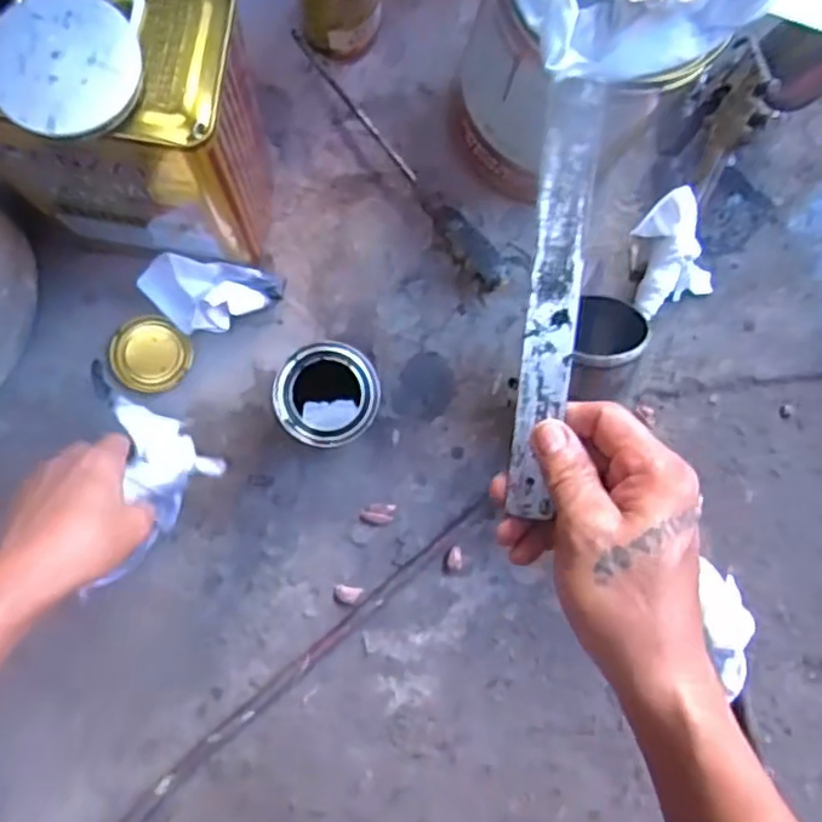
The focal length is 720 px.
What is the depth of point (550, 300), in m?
0.345
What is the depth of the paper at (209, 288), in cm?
60.3
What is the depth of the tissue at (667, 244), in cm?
64.8
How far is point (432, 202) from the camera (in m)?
0.635
